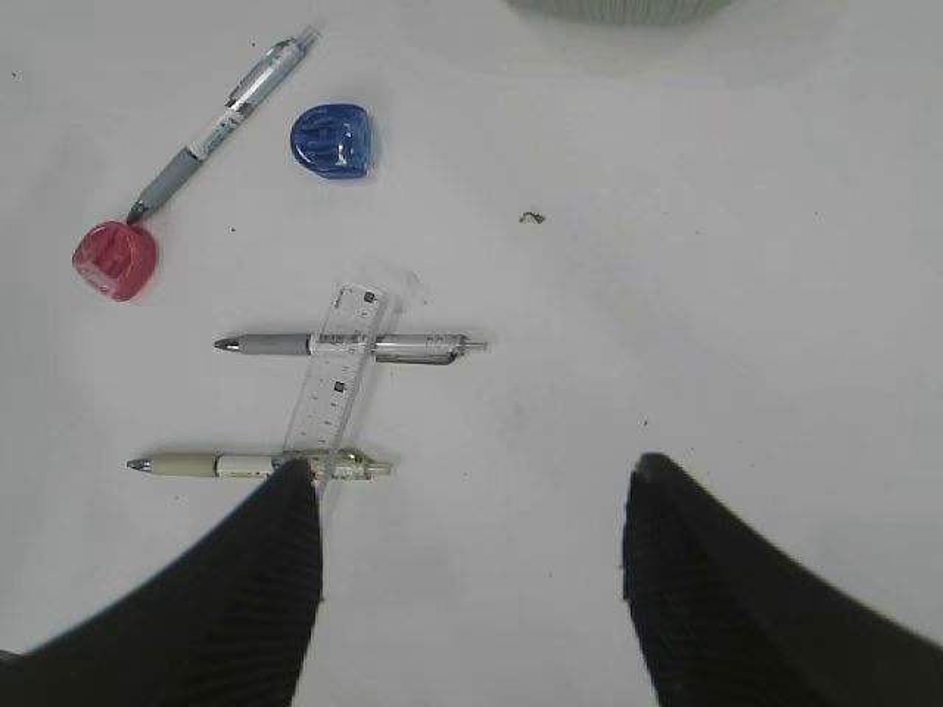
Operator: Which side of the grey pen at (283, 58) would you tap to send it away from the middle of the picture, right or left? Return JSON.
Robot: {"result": "right"}
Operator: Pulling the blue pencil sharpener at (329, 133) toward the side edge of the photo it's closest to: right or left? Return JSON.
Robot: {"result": "left"}
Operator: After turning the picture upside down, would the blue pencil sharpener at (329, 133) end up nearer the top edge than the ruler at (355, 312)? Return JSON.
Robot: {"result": "no"}
